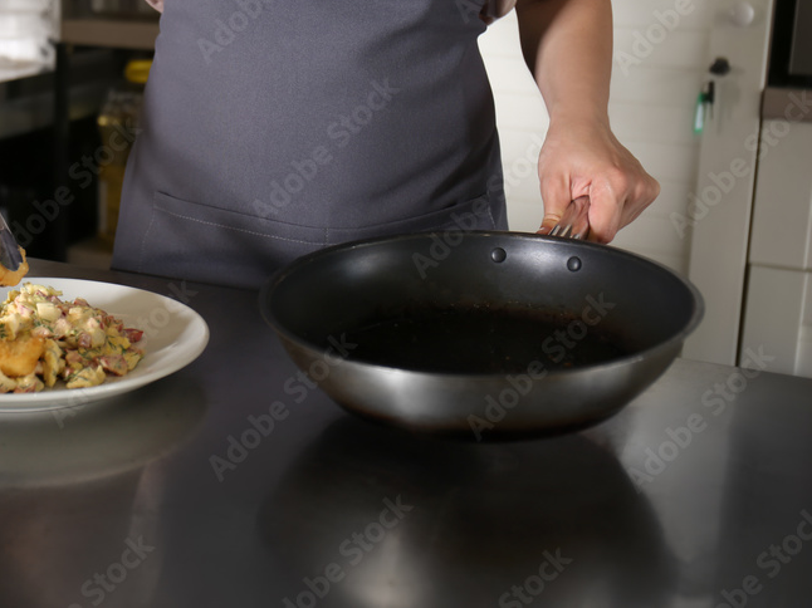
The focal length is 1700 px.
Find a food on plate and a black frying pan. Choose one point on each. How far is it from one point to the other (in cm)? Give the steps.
Food on plate: at (33, 343), depth: about 107.7 cm
Black frying pan: at (483, 331), depth: about 110.9 cm
Difference in the image plane: about 29.1 cm
Depth difference = 110.9 - 107.7 = 3.2 cm
Total distance = sqrt(difference in the image plane^2 + depth difference^2) = sqrt(29.1^2 + 3.2^2) = 29.3 cm
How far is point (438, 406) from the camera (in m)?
0.938
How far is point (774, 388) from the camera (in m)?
1.109
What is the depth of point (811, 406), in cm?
108.4
